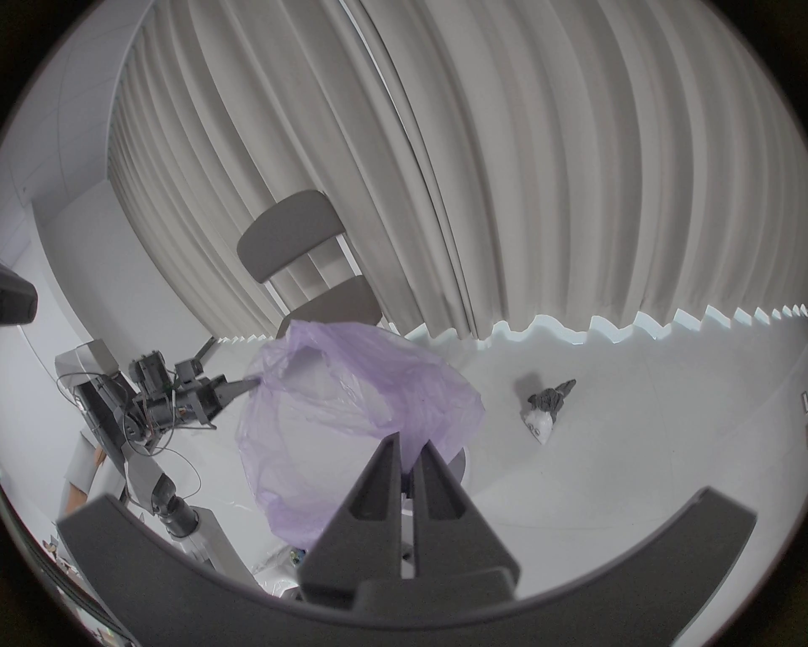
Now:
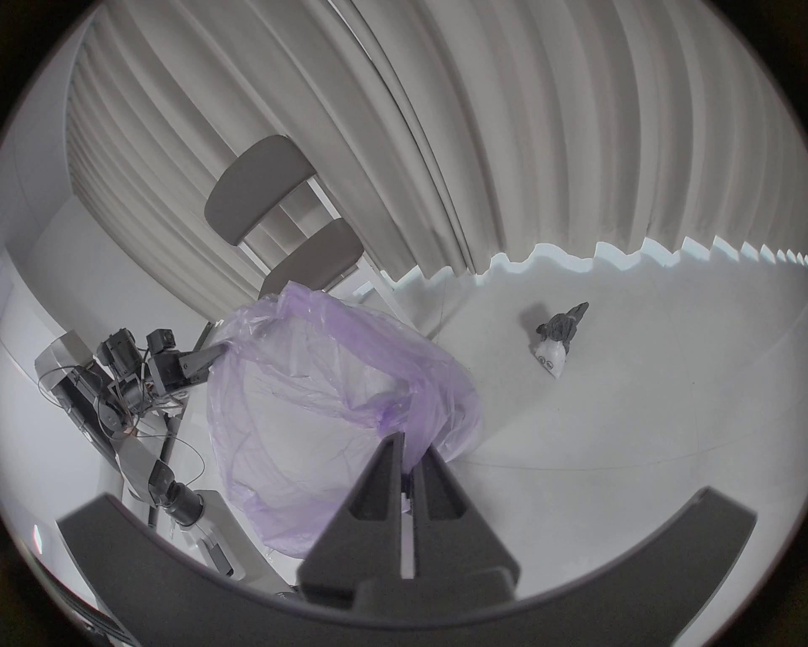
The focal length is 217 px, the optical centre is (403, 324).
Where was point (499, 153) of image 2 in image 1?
[509, 237]
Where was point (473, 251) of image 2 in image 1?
[477, 318]
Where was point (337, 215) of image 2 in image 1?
[358, 271]
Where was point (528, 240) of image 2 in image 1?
[529, 310]
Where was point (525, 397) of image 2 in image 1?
[512, 460]
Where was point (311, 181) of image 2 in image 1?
[339, 237]
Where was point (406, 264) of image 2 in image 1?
[415, 321]
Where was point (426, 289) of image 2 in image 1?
[431, 347]
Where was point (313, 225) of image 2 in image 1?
[335, 276]
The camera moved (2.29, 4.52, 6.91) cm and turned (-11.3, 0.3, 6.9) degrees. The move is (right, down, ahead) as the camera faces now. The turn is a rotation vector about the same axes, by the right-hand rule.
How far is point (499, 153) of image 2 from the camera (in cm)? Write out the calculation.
Match in image 1: (509, 237)
Lens distortion: too large to triangulate
Depth ≈ 46.4 cm
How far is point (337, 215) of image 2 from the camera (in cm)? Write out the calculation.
Match in image 1: (358, 271)
Lens distortion: too large to triangulate
Depth ≈ 71.5 cm
